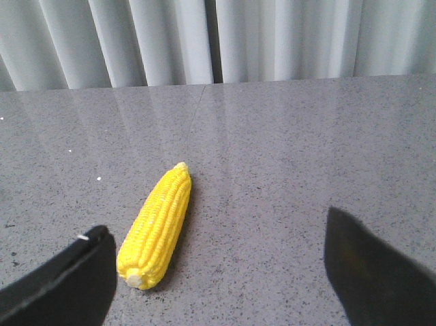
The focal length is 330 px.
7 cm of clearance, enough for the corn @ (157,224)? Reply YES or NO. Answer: YES
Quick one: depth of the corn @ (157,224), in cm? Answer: approx. 33.6 cm
